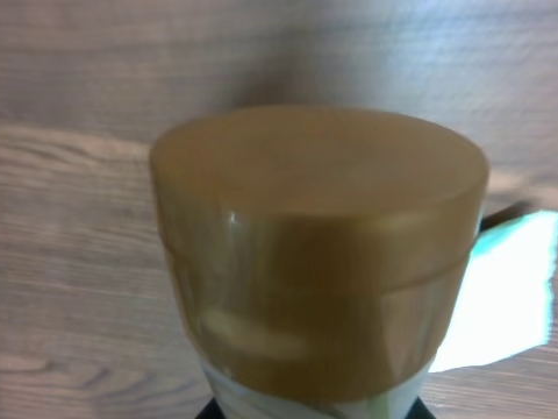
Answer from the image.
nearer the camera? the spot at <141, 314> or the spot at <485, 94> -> It looks like the spot at <485, 94> is nearer.
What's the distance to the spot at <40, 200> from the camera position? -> Depth: 9.0 in.
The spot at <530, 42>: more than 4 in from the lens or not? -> yes
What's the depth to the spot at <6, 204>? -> 9.1 in from the camera.
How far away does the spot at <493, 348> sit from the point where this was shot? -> The spot at <493, 348> sits about 8.2 in away.
